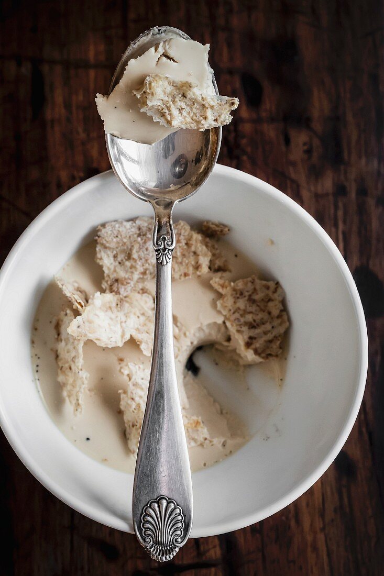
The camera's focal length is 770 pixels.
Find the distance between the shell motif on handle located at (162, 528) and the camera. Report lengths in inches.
Estimated at 10.3 in.
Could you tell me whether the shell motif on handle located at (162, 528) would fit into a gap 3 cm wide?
Yes.
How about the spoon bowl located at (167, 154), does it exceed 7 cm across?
No.
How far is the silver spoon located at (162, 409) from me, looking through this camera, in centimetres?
Roughly 26.3 cm.
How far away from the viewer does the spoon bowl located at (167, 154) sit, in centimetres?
Roughly 27.4 cm.
